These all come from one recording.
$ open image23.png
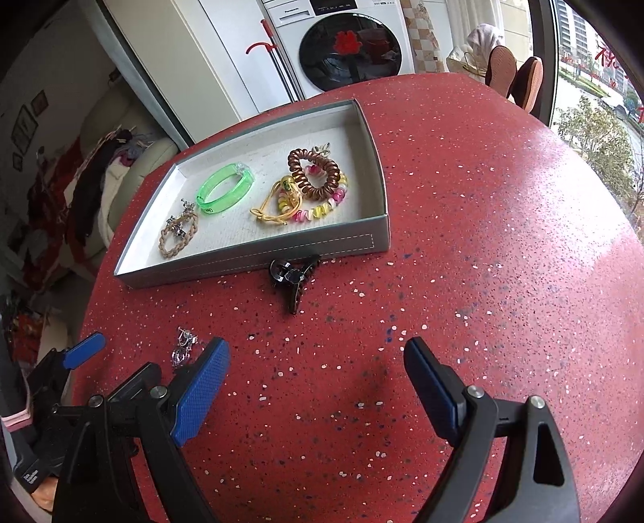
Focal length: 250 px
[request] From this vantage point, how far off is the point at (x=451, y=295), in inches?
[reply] roughly 5.4 inches
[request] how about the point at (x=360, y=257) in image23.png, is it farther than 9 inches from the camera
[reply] no
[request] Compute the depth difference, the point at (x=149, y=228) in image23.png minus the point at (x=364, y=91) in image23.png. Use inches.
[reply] roughly -2.4 inches
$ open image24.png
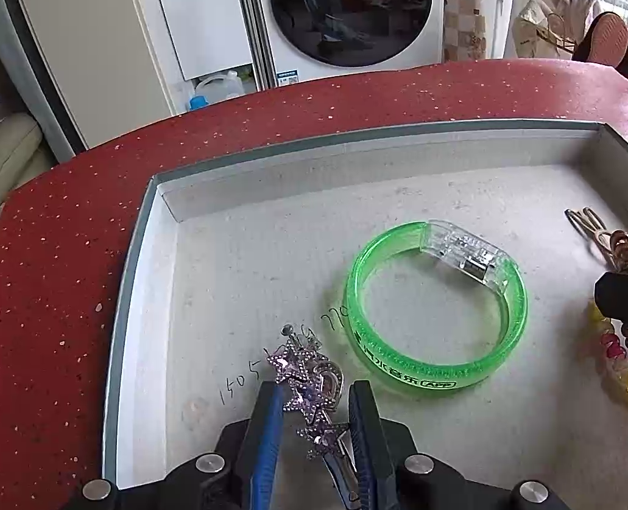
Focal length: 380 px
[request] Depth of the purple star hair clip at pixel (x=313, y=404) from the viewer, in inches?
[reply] roughly 4.8 inches
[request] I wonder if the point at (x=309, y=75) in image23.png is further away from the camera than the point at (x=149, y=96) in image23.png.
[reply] yes
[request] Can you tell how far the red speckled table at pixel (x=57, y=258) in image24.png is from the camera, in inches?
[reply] roughly 8.4 inches
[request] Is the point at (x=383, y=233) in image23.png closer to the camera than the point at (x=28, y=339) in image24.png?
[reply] yes
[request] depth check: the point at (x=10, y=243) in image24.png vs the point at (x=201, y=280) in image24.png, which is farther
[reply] the point at (x=10, y=243) in image24.png
